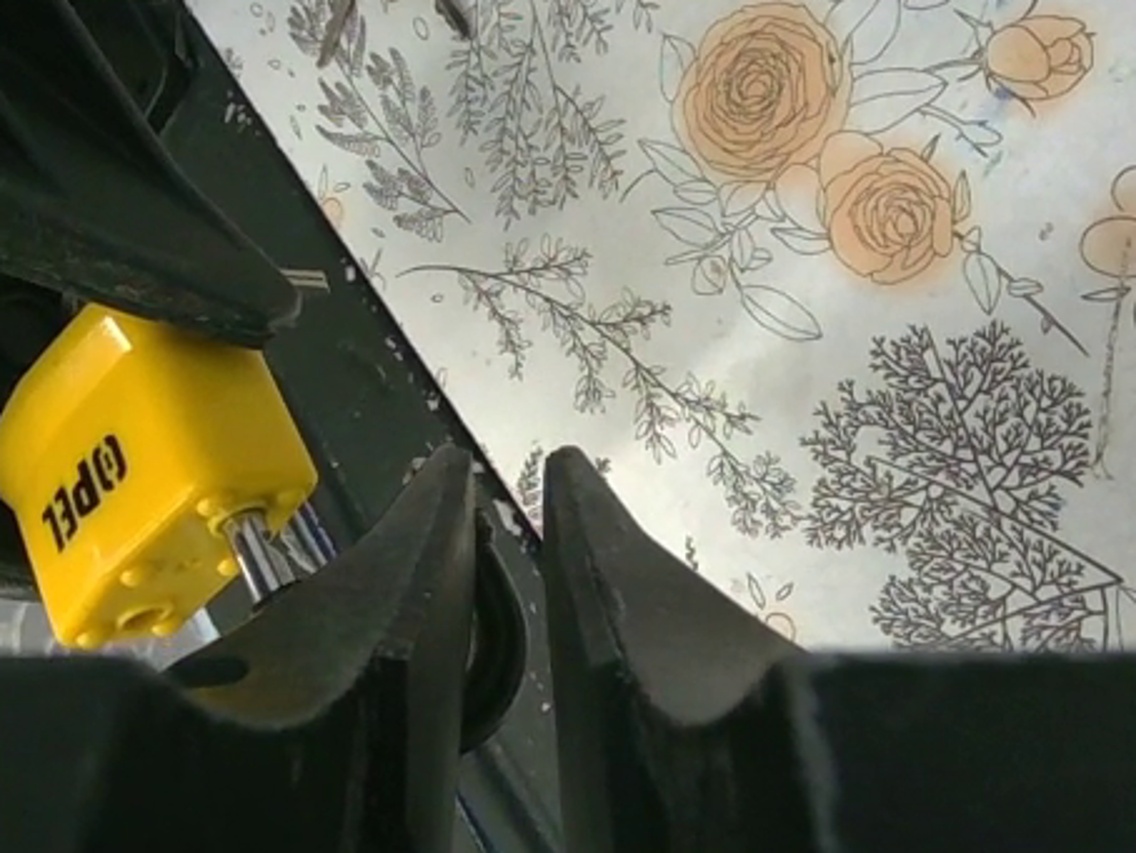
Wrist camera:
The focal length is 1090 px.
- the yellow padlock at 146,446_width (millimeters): 45
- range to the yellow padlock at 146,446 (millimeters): 143
